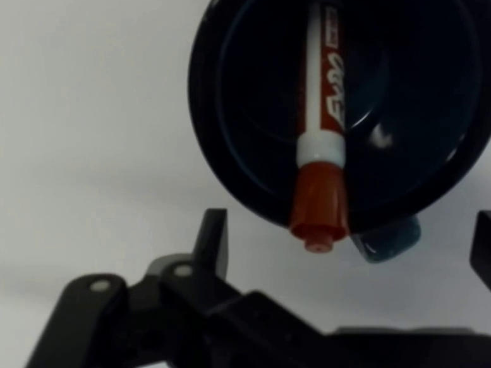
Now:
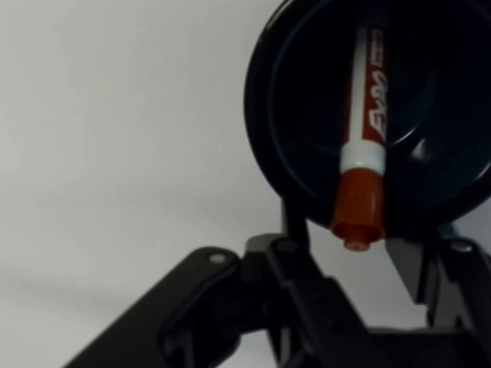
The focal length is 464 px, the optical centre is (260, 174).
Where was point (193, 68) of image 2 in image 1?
[130, 49]
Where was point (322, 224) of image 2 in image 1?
[280, 223]
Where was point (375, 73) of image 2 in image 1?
[331, 55]
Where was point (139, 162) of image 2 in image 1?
[73, 155]
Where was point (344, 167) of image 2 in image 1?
[301, 161]
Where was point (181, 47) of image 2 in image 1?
[114, 25]
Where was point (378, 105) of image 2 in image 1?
[335, 91]
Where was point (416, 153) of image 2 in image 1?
[372, 140]
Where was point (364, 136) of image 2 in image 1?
[322, 125]
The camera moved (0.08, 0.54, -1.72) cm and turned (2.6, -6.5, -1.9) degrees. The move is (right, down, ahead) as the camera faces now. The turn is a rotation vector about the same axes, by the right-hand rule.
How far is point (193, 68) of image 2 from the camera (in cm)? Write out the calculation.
Same point in image 1: (130, 49)
Lens distortion: small
Without the rotation = (130, 49) rotated by (-2.6, 6.5, 1.9) degrees = (190, 71)
Parallax in x = 190 − 193 = -3 px, too small to triangulate
Depth by eye ≈ 24.9 cm
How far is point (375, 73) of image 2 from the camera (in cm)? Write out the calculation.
Same point in image 1: (331, 55)
Lens distortion: small
Without the rotation = (331, 55) rotated by (-2.6, 6.5, 1.9) degrees = (389, 78)
Parallax in x = 389 − 375 = 14 px
Pixels from centre = 389 − 260 = 129 px
Depth = (focal length × move right − pixels from centre × move ahead) / parallax = (464 × 0.08 − 129 × (-1.72)) / 14 = (37.12 − (-221.88)) / 14 = 259 / 14 = 18.5 cm
